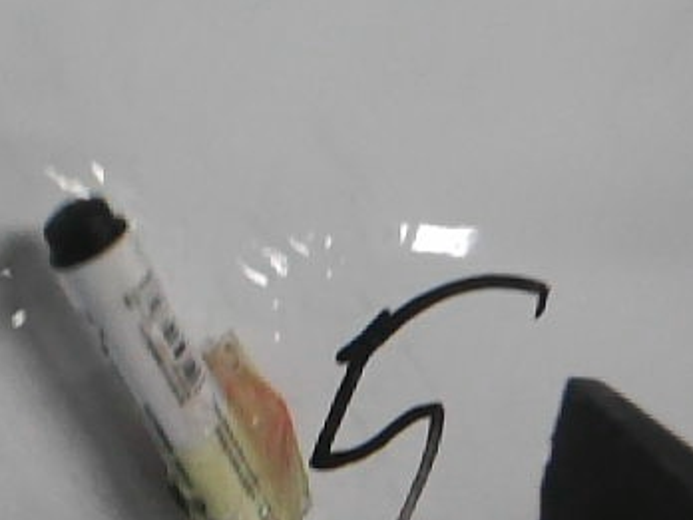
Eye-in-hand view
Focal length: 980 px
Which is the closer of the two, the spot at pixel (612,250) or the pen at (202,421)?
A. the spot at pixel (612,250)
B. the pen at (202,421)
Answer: B
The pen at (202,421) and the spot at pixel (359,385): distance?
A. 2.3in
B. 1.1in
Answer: A
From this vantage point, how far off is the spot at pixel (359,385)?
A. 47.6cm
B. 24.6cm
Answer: B
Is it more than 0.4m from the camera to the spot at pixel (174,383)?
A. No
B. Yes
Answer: A
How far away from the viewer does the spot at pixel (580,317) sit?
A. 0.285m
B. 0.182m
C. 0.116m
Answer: A
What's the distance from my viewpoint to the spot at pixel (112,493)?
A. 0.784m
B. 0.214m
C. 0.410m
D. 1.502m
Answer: B
